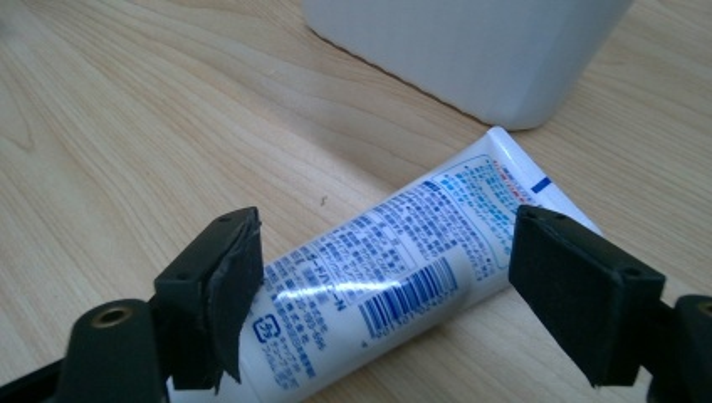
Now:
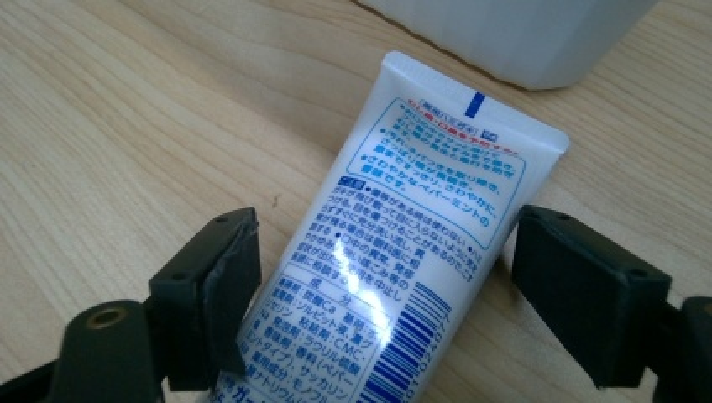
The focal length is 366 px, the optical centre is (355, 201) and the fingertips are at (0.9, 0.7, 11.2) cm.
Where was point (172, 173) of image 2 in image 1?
[247, 181]
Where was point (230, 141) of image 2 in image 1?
[290, 160]
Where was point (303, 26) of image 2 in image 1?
[344, 85]
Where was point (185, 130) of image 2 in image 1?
[257, 152]
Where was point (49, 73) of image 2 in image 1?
[162, 112]
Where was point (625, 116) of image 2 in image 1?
[578, 150]
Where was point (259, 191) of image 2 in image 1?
[311, 194]
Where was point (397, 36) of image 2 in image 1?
[411, 93]
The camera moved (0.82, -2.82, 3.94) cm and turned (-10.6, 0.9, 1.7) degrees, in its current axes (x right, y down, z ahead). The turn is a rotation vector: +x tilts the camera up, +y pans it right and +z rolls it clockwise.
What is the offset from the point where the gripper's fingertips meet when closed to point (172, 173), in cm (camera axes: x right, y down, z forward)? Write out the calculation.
Match in image 1: (247, 181)
Lens distortion: small
With the camera's turn undone = (247, 181) rotated by (10.6, -0.9, -1.7) degrees = (236, 115)
Parallax in x = 236 - 172 = 64 px
Pixels from centre = 236 - 355 = -119 px
Depth = (focal length * move right - pixels from centre * move ahead) / parallax = (366 * 0.82 - (-119) * 3.94) / 64 = (300.12 - (-468.86)) / 64 = 768.98 / 64 = 12.0 cm
Right of the camera = (x - centre x) * depth / focal length = (172 - 355) * 12.0 / 366 = -6.0 cm
Down from the camera = (y - centre y) * depth / focal length = (173 - 201) * 12.0 / 366 = -0.9 cm
Offset = (right, down, depth) - fingertips = (-6.0, -0.9, 12.0) - (0.9, 0.7, 11.2) = (-6.9, -1.6, 0.8) cm
Would closing now pinch that exact spot? no
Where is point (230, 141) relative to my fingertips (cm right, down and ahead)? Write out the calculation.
Match in image 1: (290, 160)
Lens distortion: small
With the camera's turn undone = (290, 160) rotated by (10.6, -0.9, -1.7) degrees = (279, 91)
Parallax in y = 91 - 141 = -50 px
Pixels from centre = 91 - 201 = -110 px
Depth = (focal length * move down - pixels from centre * move ahead) / parallax = (366 * (-2.82) - (-110) * 3.94) / (-50) = (-1032.12 - (-433.4)) / (-50) = -598.72 / (-50) = 12.0 cm
Right of the camera = (x - centre x) * depth / focal length = (230 - 355) * 12.0 / 366 = -4.1 cm
Down from the camera = (y - centre y) * depth / focal length = (141 - 201) * 12.0 / 366 = -2.0 cm
Offset = (right, down, depth) - fingertips = (-4.1, -2.0, 12.0) - (0.9, 0.7, 11.2) = (-5.0, -2.7, 0.8) cm
Would closing now pinch that exact spot? no
